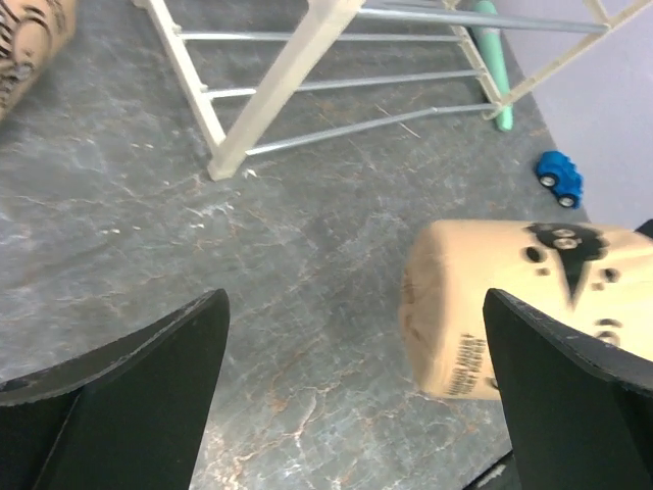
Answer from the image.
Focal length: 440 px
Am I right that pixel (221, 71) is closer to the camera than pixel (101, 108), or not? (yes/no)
no

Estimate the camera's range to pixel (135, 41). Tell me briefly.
It's about 38.7 centimetres away.

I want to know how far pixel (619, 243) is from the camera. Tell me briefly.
Estimated at 21.4 centimetres.

